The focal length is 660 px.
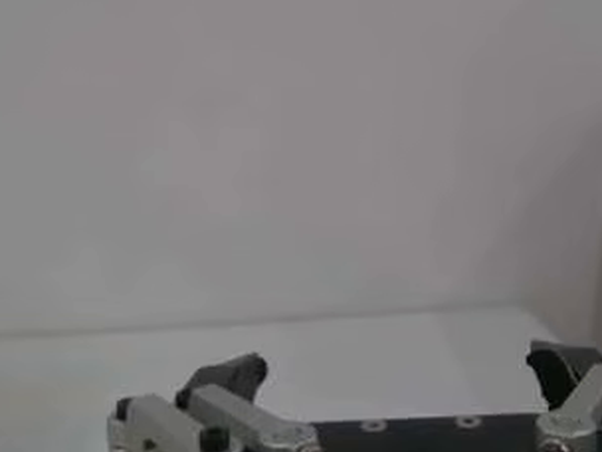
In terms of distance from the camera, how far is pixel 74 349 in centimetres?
61.9

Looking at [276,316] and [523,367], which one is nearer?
[523,367]

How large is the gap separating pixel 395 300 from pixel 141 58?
33.1 cm

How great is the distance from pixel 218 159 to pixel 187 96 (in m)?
0.06

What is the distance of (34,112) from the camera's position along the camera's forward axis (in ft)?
1.97

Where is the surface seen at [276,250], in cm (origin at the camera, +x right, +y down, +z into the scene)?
(-2.2, 2.3, 64.3)

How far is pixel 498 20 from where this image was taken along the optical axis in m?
0.59

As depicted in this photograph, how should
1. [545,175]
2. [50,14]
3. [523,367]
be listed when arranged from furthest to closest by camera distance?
[545,175] > [50,14] > [523,367]

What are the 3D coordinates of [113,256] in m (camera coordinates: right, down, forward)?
(-0.174, 0.028, 0.639)

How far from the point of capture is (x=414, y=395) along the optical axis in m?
0.50

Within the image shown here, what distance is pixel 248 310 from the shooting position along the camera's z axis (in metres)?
0.66

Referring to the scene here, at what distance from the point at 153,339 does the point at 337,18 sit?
339mm

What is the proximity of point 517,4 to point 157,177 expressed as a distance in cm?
37.0

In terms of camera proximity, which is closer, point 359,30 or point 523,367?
point 523,367

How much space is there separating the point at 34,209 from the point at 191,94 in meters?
0.18

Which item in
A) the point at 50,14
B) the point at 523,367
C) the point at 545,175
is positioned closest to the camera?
the point at 523,367

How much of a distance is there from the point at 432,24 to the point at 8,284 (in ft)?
1.52

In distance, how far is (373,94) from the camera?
60.5 cm

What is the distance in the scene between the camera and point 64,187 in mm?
619

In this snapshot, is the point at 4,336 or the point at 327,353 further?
the point at 4,336

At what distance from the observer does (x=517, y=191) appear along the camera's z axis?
635mm

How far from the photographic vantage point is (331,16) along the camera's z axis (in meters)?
0.58

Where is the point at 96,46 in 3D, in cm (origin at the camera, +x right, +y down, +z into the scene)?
(-17.7, -15.6, 58.6)
